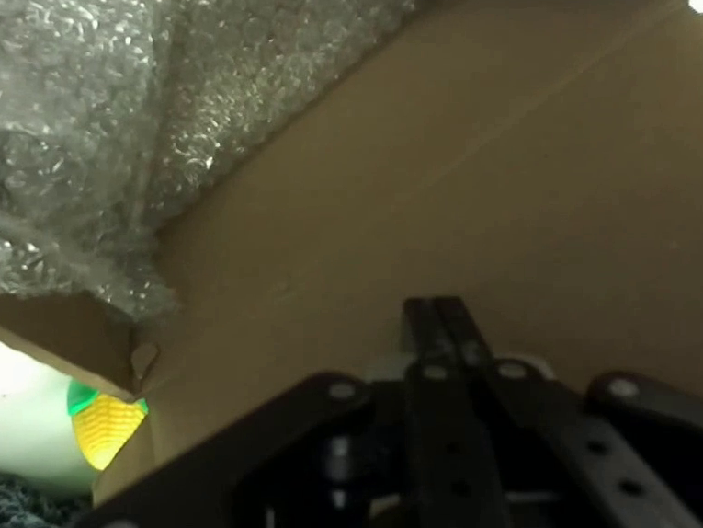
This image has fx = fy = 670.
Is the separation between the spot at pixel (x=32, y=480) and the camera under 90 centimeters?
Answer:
yes
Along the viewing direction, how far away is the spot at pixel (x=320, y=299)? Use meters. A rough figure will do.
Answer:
0.21 meters
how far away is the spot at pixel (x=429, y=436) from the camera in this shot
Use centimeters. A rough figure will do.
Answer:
10 centimeters
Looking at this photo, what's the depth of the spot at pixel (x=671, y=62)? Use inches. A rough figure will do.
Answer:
7 inches
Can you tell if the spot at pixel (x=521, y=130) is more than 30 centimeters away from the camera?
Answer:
no
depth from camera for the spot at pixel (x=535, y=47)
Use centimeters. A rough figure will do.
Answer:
21 centimeters
